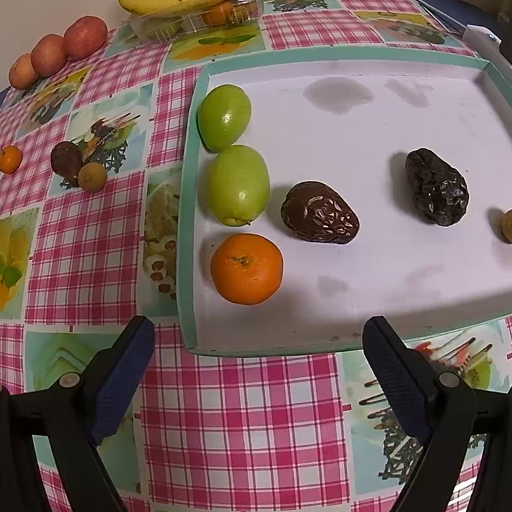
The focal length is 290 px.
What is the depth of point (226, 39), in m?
0.280
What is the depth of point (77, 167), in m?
0.219
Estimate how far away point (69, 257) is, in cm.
20.4
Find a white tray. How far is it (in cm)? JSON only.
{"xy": [410, 271], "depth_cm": 16.0}
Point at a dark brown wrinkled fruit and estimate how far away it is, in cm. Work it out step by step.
Location: (315, 212)
Edge pixels: (291, 188), (345, 243)
Apparent size = √((345 - 291)² + (243 - 188)²) = 77 px
Actual size ≈ 4.3 cm
Depth = focal length · actual size / apparent size = 290 · 4.3 / 77 = 16.2 cm
